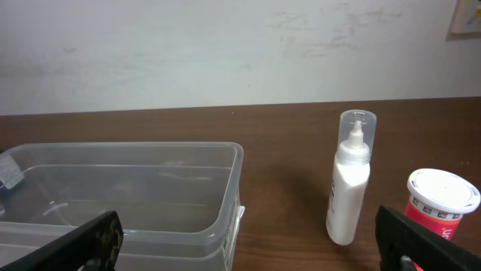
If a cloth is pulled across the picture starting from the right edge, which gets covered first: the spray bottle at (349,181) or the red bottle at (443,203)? the red bottle
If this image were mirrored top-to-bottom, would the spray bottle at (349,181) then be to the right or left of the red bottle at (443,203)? left
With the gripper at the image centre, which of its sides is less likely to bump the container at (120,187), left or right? right
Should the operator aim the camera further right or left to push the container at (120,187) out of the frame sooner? right
